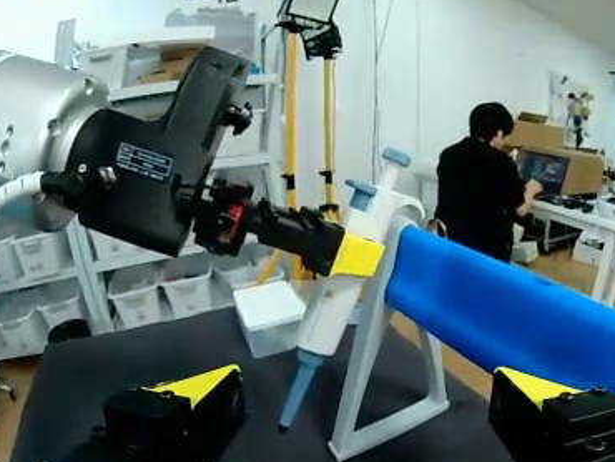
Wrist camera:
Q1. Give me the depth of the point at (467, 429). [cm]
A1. 34.8 cm

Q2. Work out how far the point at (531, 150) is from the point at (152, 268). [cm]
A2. 243.4 cm

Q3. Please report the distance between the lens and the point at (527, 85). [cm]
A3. 299.5 cm

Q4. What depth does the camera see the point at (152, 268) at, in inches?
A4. 77.5 in

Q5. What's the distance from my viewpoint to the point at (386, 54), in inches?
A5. 94.8 in

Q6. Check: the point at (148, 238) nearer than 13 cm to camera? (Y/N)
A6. N

